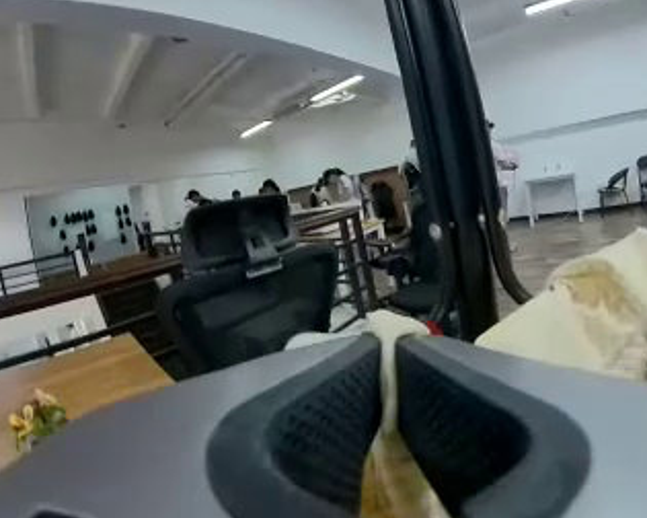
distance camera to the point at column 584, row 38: 267 cm
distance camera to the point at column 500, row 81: 378 cm
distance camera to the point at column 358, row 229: 223 cm
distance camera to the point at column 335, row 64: 213 cm
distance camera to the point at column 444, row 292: 21 cm
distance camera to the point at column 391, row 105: 496 cm
